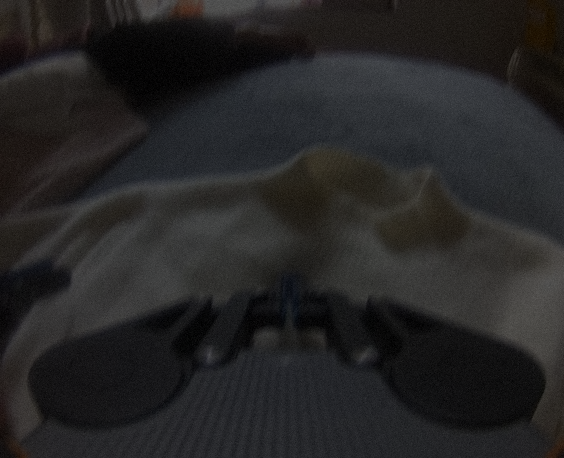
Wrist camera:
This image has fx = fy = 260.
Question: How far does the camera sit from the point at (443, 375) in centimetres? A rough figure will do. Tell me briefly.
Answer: 4 cm or so.

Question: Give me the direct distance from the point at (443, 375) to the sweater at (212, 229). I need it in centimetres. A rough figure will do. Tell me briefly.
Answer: About 17 cm apart.

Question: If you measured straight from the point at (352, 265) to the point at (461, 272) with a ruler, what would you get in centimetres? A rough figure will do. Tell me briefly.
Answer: It comes to 8 cm.

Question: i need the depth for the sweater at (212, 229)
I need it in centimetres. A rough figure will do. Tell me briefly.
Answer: I'd estimate 19 cm.

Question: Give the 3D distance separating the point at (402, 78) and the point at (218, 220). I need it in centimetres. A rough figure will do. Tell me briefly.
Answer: ~46 cm

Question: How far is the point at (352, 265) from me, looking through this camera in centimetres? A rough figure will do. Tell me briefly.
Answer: I'd estimate 16 cm.

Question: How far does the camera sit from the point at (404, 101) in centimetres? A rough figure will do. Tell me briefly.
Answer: Maybe 35 cm.

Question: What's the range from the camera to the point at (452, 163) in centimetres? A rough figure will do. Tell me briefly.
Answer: Close to 24 cm.

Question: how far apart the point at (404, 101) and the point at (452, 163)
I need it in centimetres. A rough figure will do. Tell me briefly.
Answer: Looks like 16 cm.

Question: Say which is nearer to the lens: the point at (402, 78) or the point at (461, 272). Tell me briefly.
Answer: Going with the point at (461, 272).

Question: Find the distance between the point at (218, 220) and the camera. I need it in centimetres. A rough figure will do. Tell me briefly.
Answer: Close to 19 cm.

